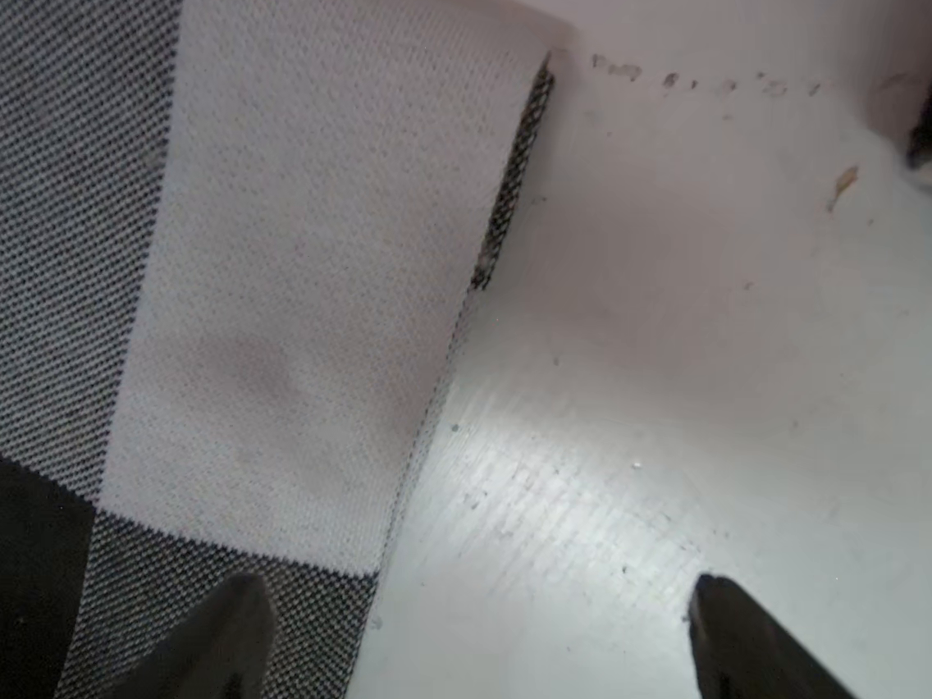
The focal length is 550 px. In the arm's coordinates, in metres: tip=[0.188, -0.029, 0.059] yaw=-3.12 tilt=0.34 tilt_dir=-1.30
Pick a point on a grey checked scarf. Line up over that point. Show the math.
Grey checked scarf: pixel (26, 241)
Going straight down, the gripper lands at: (491, 465)
Offset right in the image ≈ -0.105 m
Offset up in the image ≈ 0.058 m
Image right, in the arm's axes = (cos(yaw), sin(yaw)) = (cos(-3.12), sin(-3.12)) = (-1.000, -0.022)
Image up, in the arm's axes = (-sin(yaw), cos(yaw)) = (0.022, -1.000)
Move = offset right × image right + offset up × image up = -0.105 × (-1.000, -0.022) + 0.058 × (0.022, -1.000) = (0.106, -0.056) m
Target = tip + move = (0.188, -0.029) + (0.106, -0.056) = (0.294, -0.085) m
Length of the move = √(0.106² + (-0.056)²) = 0.120 m
Lined up before moving (within 0.02 m)? 0.120 ≥ 0.02, so no
